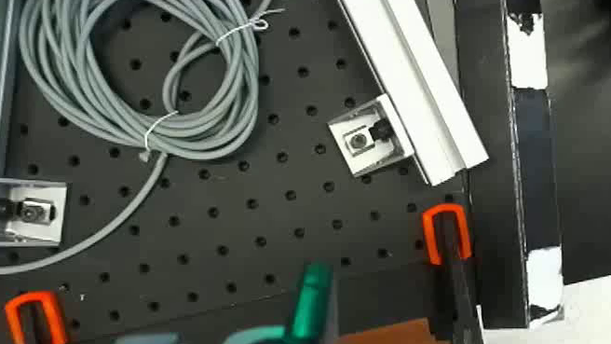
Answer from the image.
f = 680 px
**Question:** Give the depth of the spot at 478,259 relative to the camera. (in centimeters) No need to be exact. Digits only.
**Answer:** 46

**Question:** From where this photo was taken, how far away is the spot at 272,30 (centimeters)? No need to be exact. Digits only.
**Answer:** 46

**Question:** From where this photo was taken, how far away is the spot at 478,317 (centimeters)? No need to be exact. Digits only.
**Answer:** 43

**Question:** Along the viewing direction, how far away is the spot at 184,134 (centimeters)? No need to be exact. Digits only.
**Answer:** 45

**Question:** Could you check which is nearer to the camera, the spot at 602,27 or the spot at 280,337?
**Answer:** spot at 280,337

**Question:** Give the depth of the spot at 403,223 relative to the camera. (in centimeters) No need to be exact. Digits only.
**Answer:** 45

